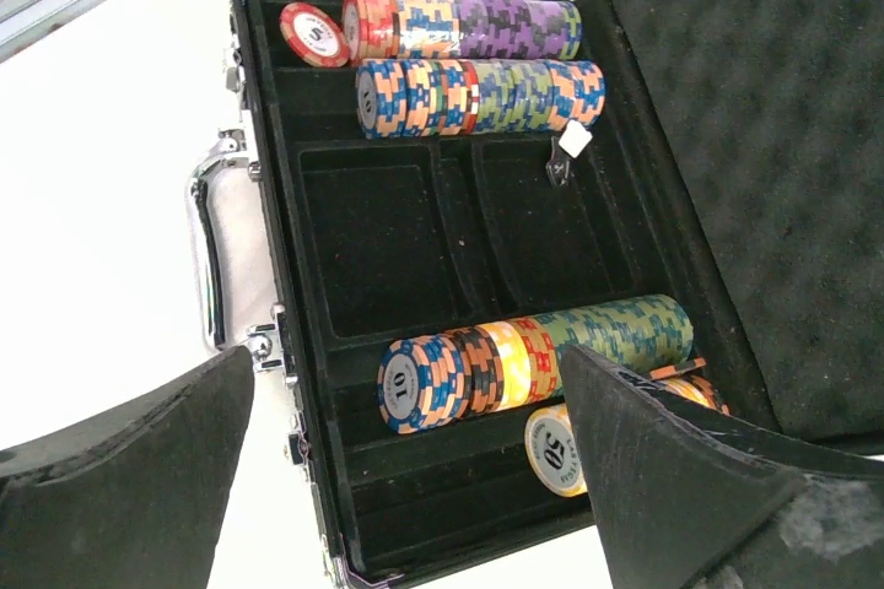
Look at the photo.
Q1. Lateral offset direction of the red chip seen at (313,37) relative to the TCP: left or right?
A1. Left

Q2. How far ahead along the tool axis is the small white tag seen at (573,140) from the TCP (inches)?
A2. 7.0 inches

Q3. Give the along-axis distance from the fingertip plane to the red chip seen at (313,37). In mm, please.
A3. 196 millimeters

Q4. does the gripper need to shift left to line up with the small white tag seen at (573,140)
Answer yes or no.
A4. No

